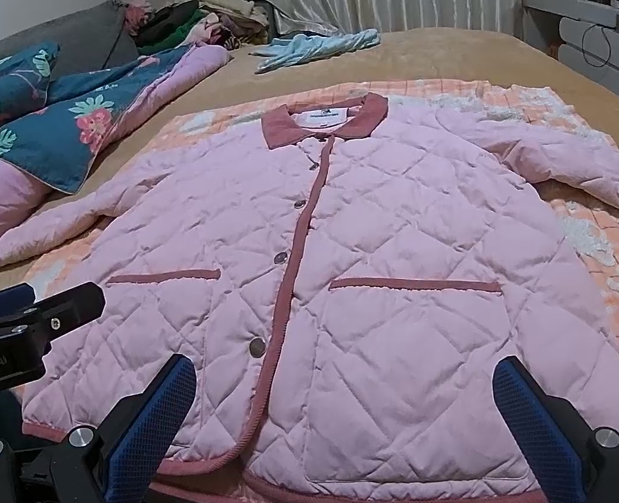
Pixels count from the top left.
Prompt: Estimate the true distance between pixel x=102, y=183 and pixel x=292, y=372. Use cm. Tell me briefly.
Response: Roughly 71.5 cm.

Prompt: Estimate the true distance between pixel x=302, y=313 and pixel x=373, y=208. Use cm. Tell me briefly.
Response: Roughly 15.4 cm.

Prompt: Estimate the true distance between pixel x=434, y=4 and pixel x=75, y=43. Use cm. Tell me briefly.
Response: Roughly 245.6 cm.

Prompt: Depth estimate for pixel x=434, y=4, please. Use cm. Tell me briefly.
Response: Close to 220.5 cm.

